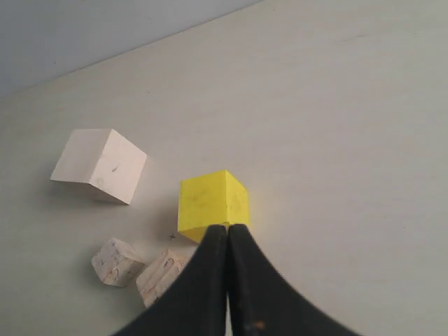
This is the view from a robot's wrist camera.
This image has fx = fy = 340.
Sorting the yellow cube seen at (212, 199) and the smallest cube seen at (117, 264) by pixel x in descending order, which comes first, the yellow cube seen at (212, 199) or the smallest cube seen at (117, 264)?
the yellow cube
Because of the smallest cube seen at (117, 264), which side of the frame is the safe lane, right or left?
right
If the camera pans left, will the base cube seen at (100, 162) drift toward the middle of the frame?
yes
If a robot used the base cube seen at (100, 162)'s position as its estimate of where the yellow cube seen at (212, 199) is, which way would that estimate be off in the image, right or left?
left
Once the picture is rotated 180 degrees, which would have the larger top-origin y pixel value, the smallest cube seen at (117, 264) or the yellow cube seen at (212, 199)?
the yellow cube
